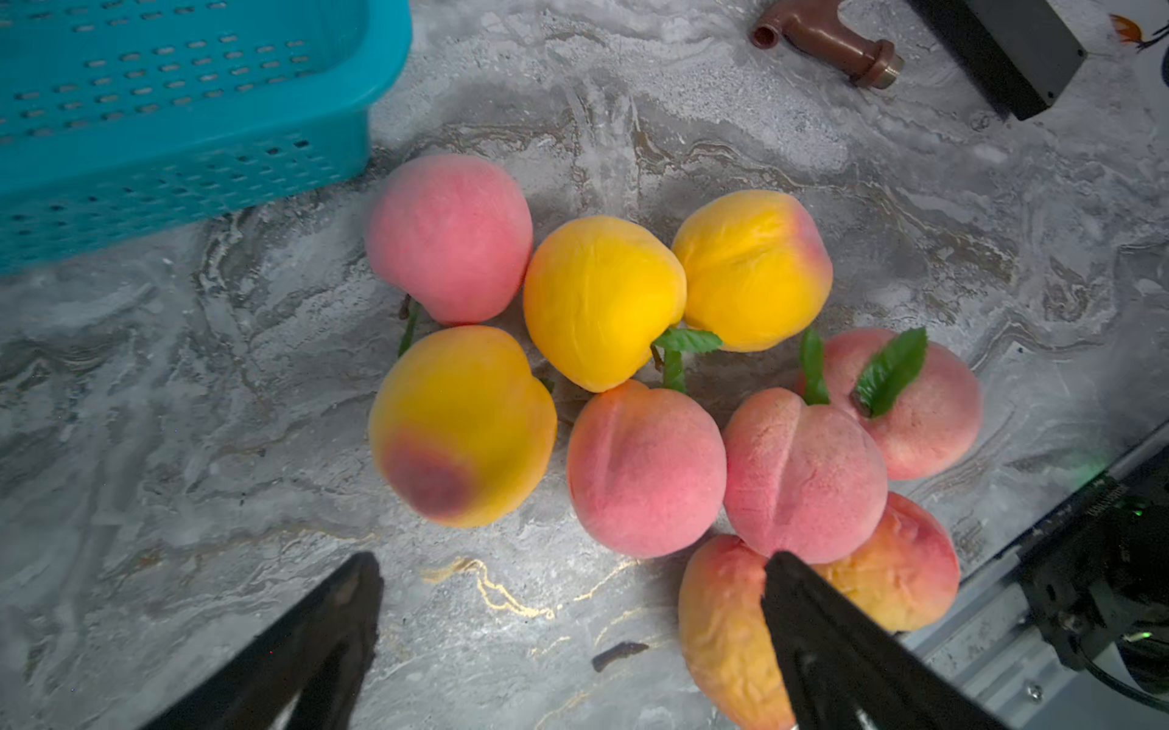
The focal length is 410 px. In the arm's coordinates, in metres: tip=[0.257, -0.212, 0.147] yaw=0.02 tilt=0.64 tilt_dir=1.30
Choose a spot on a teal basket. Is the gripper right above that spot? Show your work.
Teal basket: pixel (156, 156)
Spot straight below the gripper: (535, 497)
Error right in the picture ~ -0.114 m
Error up in the picture ~ 0.103 m
Picture right, in the arm's axes = (cos(yaw), sin(yaw)) = (cos(0.02), sin(0.02)) = (1.000, 0.020)
Picture up, in the arm's axes = (-sin(yaw), cos(yaw)) = (-0.020, 1.000)
Move = error right * picture right + error up * picture up = -0.114 * (1.000, 0.020) + 0.103 * (-0.020, 1.000) = (-0.116, 0.101) m
New position = tip + move = (0.257, -0.212) + (-0.116, 0.101) = (0.141, -0.111) m
Length of the move = sqrt((-0.116)**2 + 0.101**2) = 0.154 m
Lined up (within 0.02 m)? 0.154 >= 0.02, so no
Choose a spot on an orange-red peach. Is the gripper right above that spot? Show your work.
Orange-red peach: pixel (647, 457)
Spot straight below the gripper: (535, 497)
Error right in the picture ~ 0.045 m
Error up in the picture ~ 0.016 m
Picture right, in the arm's axes = (cos(yaw), sin(yaw)) = (cos(0.02), sin(0.02)) = (1.000, 0.020)
Picture up, in the arm's axes = (-sin(yaw), cos(yaw)) = (-0.020, 1.000)
Move = error right * picture right + error up * picture up = 0.045 * (1.000, 0.020) + 0.016 * (-0.020, 1.000) = (0.045, 0.017) m
New position = tip + move = (0.257, -0.212) + (0.045, 0.017) = (0.302, -0.195) m
Length of the move = sqrt(0.045**2 + 0.017**2) = 0.048 m
Lined up (within 0.02 m)? 0.048 >= 0.02, so no
